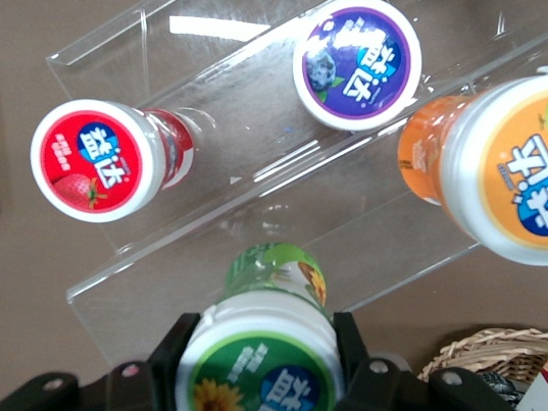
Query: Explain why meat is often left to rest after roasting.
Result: Resting lets the juices settle back through the meat so it stays moist when cut.
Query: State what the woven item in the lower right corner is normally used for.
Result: Holding or carrying things
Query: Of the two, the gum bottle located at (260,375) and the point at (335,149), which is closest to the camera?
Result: The gum bottle located at (260,375)
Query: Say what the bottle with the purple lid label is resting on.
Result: A clear plastic tray
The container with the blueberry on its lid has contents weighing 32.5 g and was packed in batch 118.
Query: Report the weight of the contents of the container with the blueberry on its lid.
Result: Its contents weigh 32.5 g.
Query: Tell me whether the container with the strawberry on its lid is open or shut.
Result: It is shut, with its white lid on.
